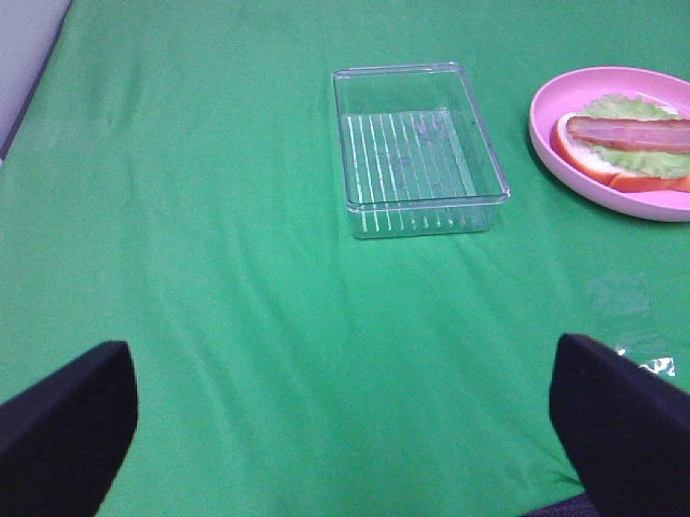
Query: From the camera, how far is the spot at pixel x=22, y=159 (centimetres)? Reply in plain English.
Result: The distance between the lens and the spot at pixel x=22, y=159 is 52.8 cm.
Query: Of the spot at pixel x=417, y=403 and the spot at pixel x=590, y=387, which lies nearer to the camera? Reply in plain English.
Result: Of the spot at pixel x=417, y=403 and the spot at pixel x=590, y=387, the shallower in depth is the spot at pixel x=590, y=387.
Query: How far does the camera sit from the spot at pixel x=21, y=289 (centimetres)? Reply in plain English.
Result: The distance between the lens and the spot at pixel x=21, y=289 is 43.2 cm.
Query: Would you say the spot at pixel x=210, y=488 or the spot at pixel x=623, y=82 is farther from the camera? Reply in plain English.
Result: Depth comparison of the spot at pixel x=210, y=488 and the spot at pixel x=623, y=82: the farther is the spot at pixel x=623, y=82.
Query: Estimate the distance from the camera to the spot at pixel x=680, y=106. Measure in centimetres. Reply in plain English.
Result: The spot at pixel x=680, y=106 appears at a camera distance of 55.7 cm.
